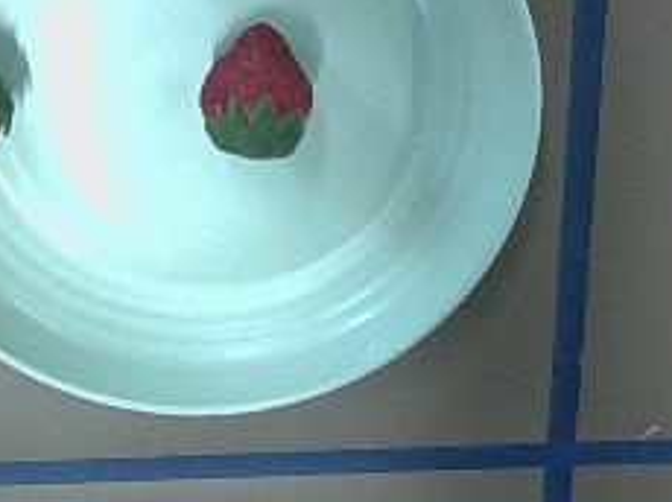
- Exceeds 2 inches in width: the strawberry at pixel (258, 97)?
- No
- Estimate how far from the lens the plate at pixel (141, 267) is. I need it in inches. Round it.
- 17 inches
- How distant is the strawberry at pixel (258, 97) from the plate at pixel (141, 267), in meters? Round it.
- 0.08 meters
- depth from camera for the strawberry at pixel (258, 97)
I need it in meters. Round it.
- 0.38 meters
